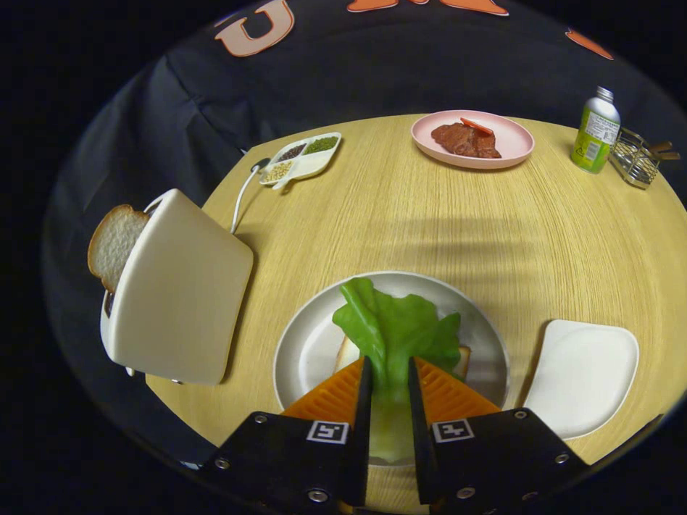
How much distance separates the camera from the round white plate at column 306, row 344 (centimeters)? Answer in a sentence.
The z-distance from the camera to the round white plate at column 306, row 344 is 20.3 cm.

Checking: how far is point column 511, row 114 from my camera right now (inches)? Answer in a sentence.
From the lens, point column 511, row 114 is about 14.1 in away.

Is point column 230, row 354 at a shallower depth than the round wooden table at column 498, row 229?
No.

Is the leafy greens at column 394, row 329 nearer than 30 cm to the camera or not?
Yes.

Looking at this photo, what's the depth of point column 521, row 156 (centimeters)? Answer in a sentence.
The camera sees point column 521, row 156 at a depth of 21.9 cm.

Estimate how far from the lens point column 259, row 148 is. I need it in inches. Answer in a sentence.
The range from the camera to point column 259, row 148 is 23.2 in.

